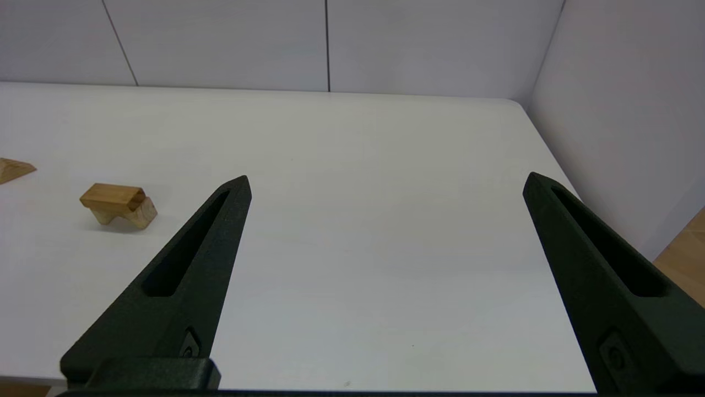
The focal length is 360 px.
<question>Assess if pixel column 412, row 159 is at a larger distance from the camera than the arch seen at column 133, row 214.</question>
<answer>Yes.</answer>
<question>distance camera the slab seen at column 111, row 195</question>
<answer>38.2 cm.</answer>
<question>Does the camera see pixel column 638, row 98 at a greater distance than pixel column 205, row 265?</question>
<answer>Yes.</answer>
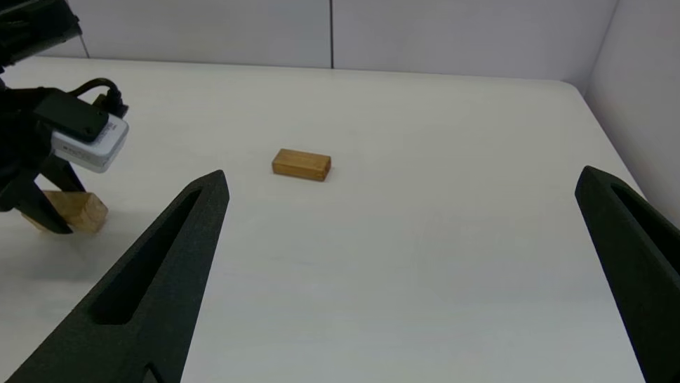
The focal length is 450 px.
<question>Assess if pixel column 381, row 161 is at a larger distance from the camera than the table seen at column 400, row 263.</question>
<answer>Yes.</answer>
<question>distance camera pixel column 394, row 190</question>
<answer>47.1 cm.</answer>
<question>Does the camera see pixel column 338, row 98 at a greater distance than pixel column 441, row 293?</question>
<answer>Yes.</answer>
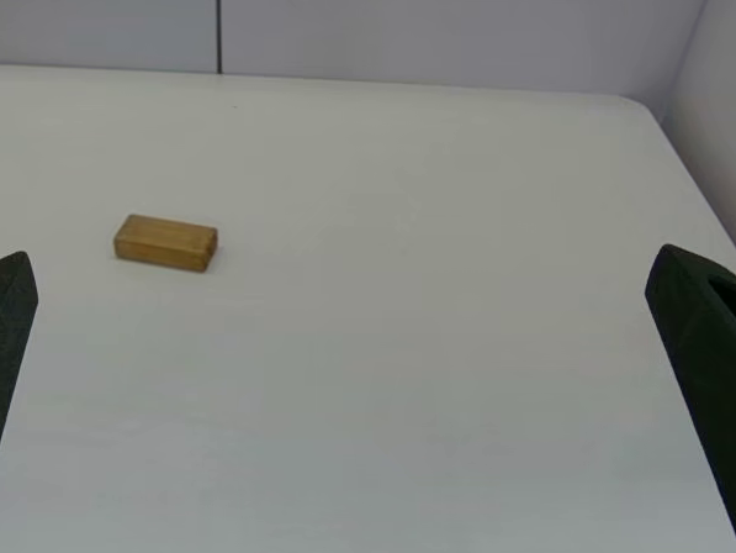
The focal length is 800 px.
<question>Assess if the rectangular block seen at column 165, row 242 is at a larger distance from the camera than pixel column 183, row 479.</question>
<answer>Yes.</answer>
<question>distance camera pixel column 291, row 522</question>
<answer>34.4 cm.</answer>
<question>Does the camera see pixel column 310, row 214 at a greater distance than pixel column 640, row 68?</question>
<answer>No.</answer>
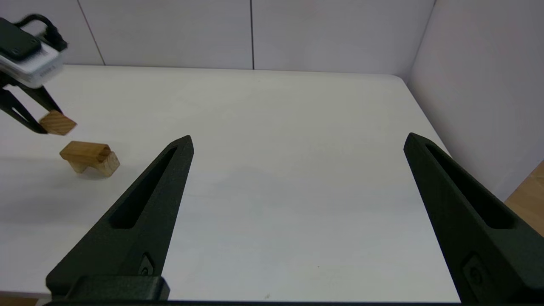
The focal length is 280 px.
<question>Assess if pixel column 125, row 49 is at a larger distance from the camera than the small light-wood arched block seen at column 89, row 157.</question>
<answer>Yes.</answer>
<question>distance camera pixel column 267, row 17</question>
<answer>59.3 cm.</answer>
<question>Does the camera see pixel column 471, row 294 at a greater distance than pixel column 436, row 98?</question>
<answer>No.</answer>
